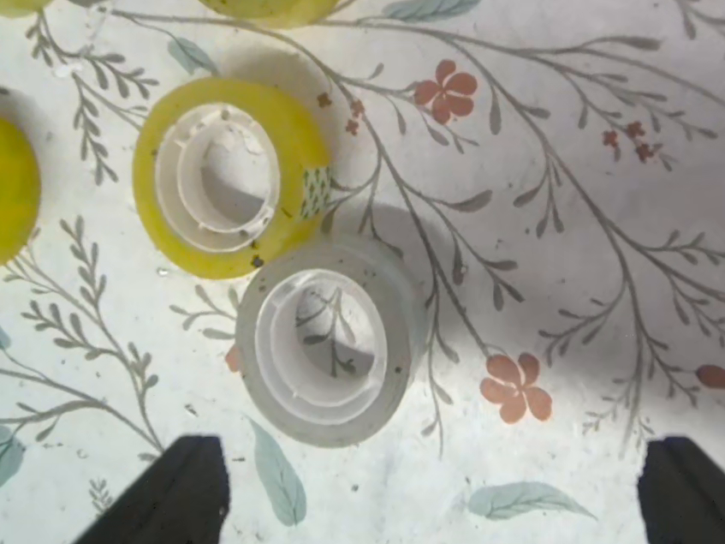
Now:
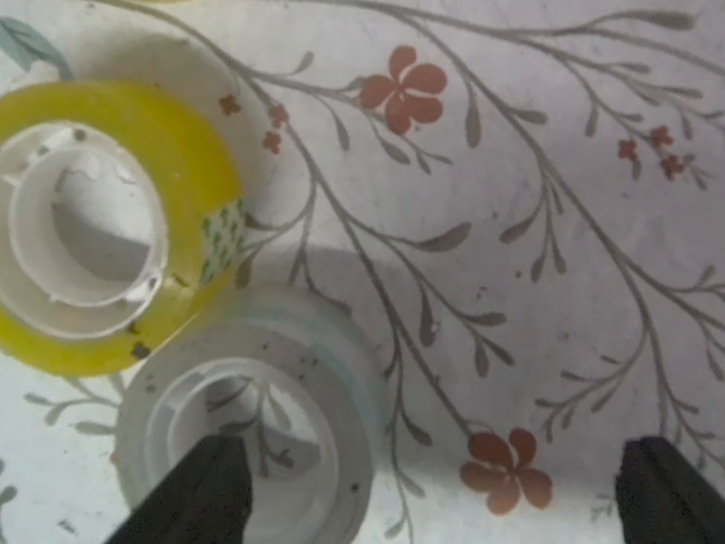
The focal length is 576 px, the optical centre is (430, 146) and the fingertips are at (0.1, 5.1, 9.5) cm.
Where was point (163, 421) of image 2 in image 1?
[268, 315]
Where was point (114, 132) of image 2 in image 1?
[250, 110]
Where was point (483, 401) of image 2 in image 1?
[498, 330]
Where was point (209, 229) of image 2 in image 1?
[307, 179]
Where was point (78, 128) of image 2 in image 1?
[226, 109]
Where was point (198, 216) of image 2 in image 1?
[301, 169]
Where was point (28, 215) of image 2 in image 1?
[188, 170]
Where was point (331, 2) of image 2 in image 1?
[397, 29]
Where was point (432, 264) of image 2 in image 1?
[463, 221]
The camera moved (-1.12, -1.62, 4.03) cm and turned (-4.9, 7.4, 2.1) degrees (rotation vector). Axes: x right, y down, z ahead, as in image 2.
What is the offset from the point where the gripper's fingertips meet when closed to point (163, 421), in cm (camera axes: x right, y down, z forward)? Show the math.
Same point in image 1: (268, 315)
Lens distortion: small
Corrected for the turn = (268, 315) rotated by (4.9, -7.4, -2.1) degrees = (195, 276)
Parallax in y = 276 - 421 = -145 px
Pixels from centre = 276 - 146 = 130 px
Depth = (focal length × move down - pixels from centre × move ahead) / parallax = (576 × (-1.62) - 130 × 4.03) / (-145) = (-933.12 - 523.9) / (-145) = -1457.02 / (-145) = 10.0 cm
Right of the camera ≈ -4.7 cm
Down from the camera ≈ 4.5 cm
From the fingertips = (right, down, depth) - fingertips = (-4.7, 4.5, 10.0) - (0.1, 5.1, 9.5) = (-4.8, -0.6, 0.5) cm
Between the fingers? maybe
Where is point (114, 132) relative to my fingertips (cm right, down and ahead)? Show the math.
Same point in image 1: (250, 110)
Lens distortion: small
Corrected for the turn = (250, 110) rotated by (4.9, -7.4, -2.1) degrees = (160, 65)
Parallax in y = 65 - 132 = -67 px
Pixels from centre = 65 - 146 = -81 px
Depth = (focal length × move down - pixels from centre × move ahead) / parallax = (576 × (-1.62) - (-81) × 4.03) / (-67) = (-933.12 - (-326.43)) / (-67) = -606.69 / (-67) = 9.1 cm
Right of the camera = (x - centre x) × depth / focal length = (114 - 430) × 9.1 / 576 = -5.0 cm
Down from the camera = (y - centre y) × depth / focal length = (132 - 146) × 9.1 / 576 = -0.2 cm
From the fingertips = (right, down, depth) - fingertips = (-5.0, -0.2, 9.1) - (0.1, 5.1, 9.5) = (-5.1, -5.3, -0.4) cm
Between the fingers? no
